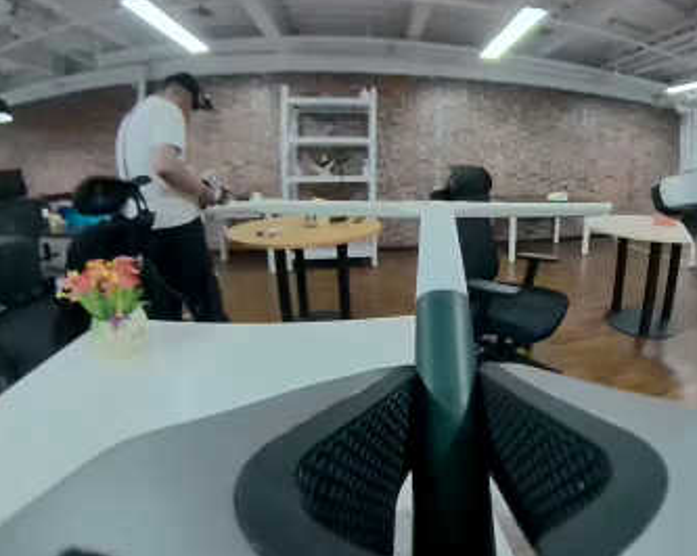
Given 8.4 m, is the point at <338, 57> nearer the camera than that? Return a boolean. -> True
Report the depth value at the point at <587, 166>. No need to be exact. Reply in plain English. -> It's roughly 3.7 m from the lens.
am i right that the point at <486, 51> is further from camera than the point at <568, 72>
Return a boolean. -> False
Please report the distance between the lens and the point at <396, 260>. No need to be exact. Reply in plain English. -> 3.9 m or so.
From the camera's point of view, how much farther is the point at <381, 26> than the point at <628, 274>? No need to be exact. Reply in plain English. -> It's 0.8 m farther away.
